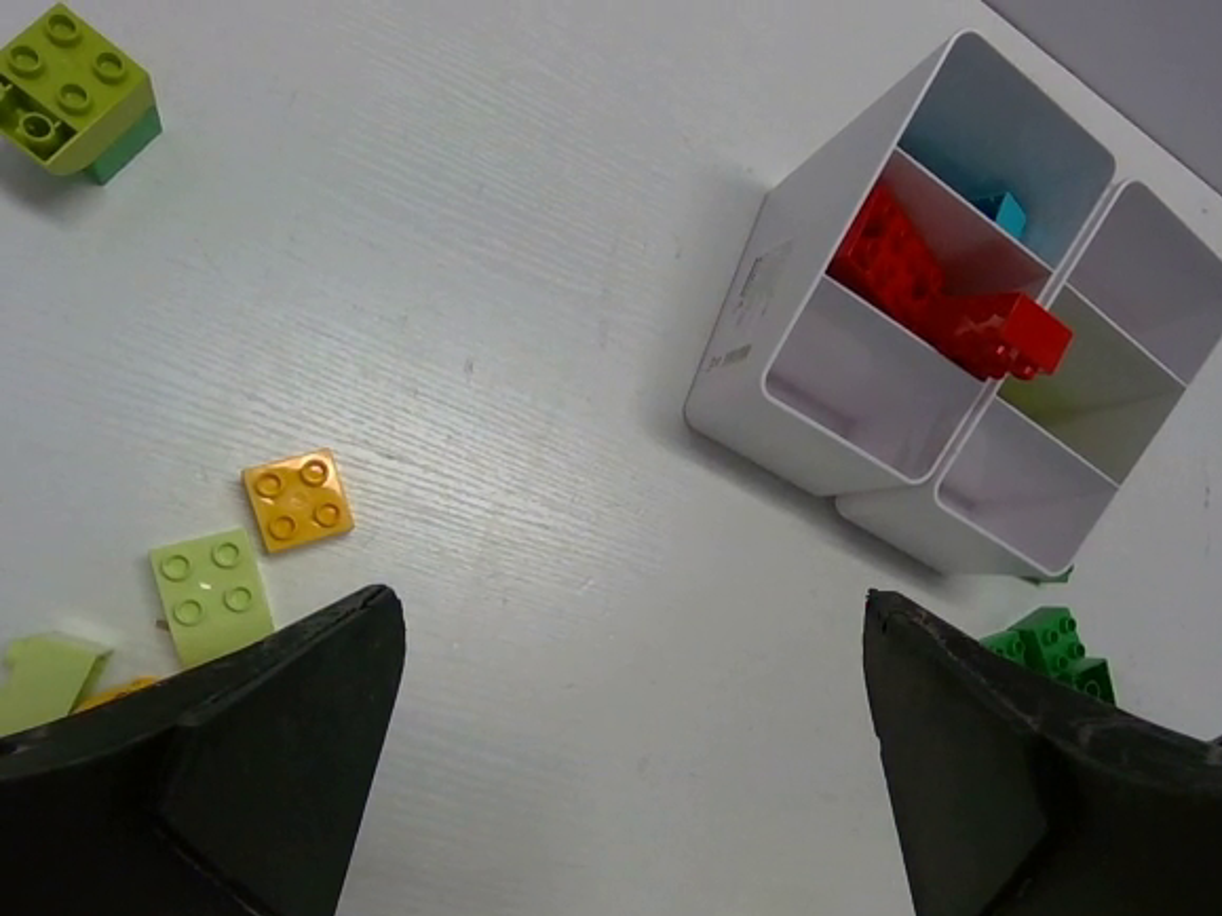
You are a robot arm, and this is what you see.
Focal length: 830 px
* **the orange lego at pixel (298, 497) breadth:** 31 millimeters
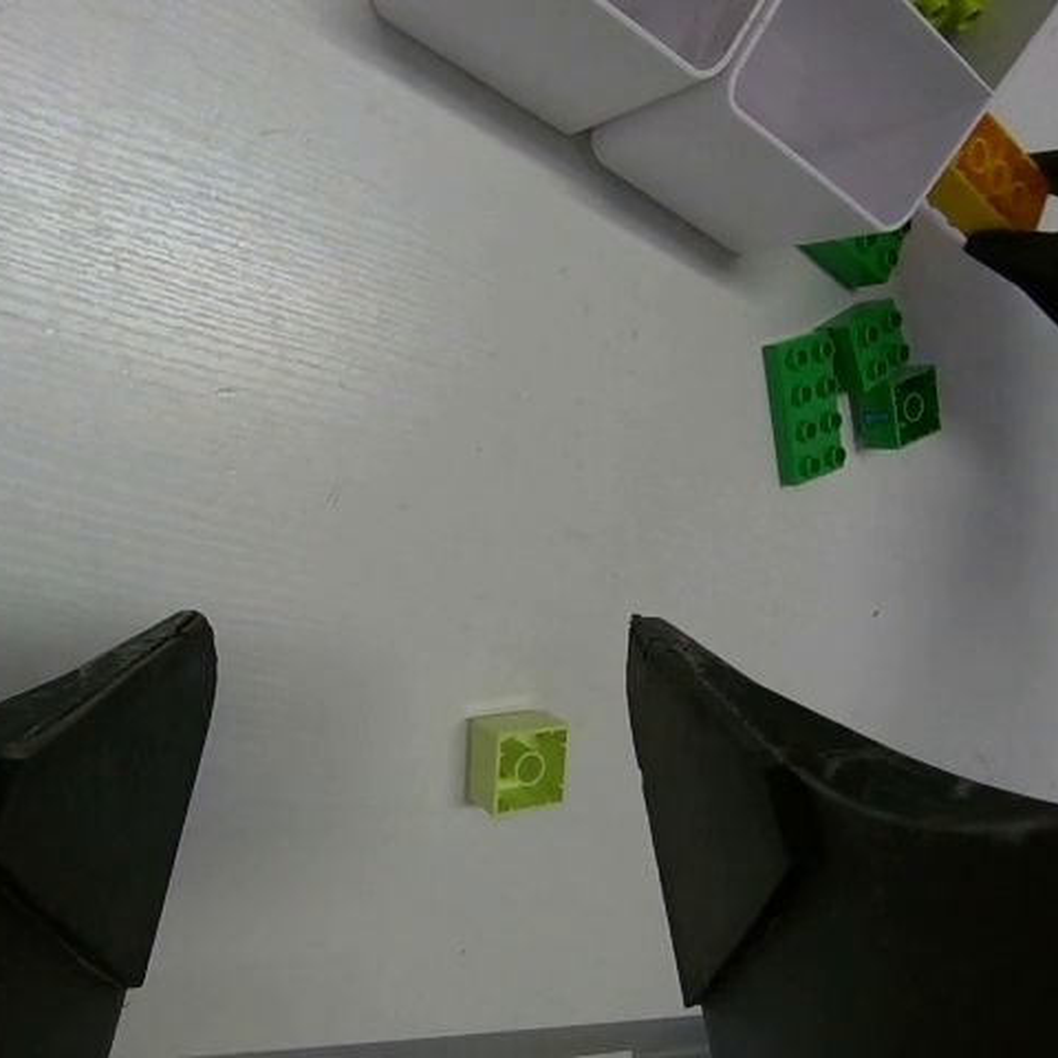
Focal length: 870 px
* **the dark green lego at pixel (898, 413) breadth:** 40 millimeters
